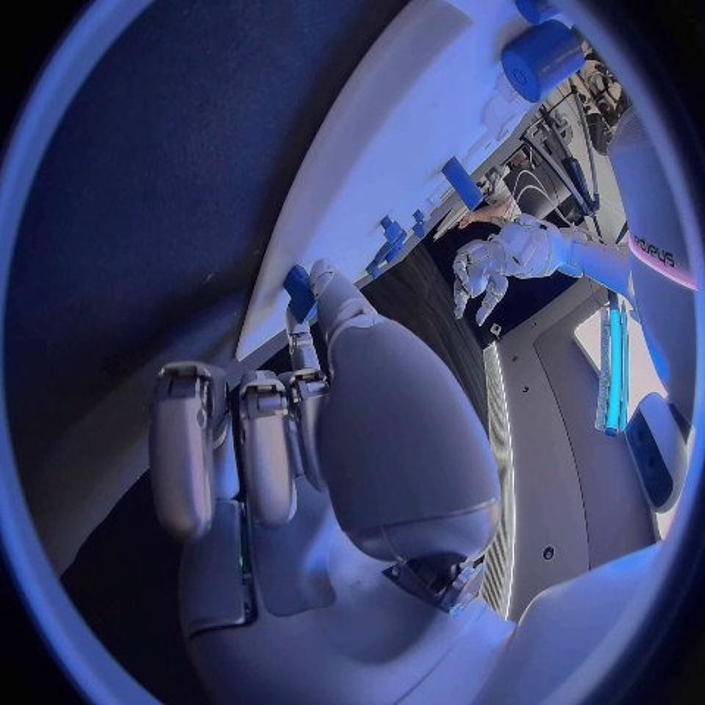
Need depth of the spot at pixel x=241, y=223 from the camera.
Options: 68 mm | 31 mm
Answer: 68 mm
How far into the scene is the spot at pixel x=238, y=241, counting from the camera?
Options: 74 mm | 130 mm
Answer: 74 mm
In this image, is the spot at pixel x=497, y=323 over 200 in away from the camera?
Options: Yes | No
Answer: No
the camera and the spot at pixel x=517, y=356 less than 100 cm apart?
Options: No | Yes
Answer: No
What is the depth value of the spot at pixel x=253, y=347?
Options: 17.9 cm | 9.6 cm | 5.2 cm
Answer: 17.9 cm
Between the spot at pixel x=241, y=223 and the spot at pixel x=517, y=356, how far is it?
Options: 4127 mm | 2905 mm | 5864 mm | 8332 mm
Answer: 2905 mm
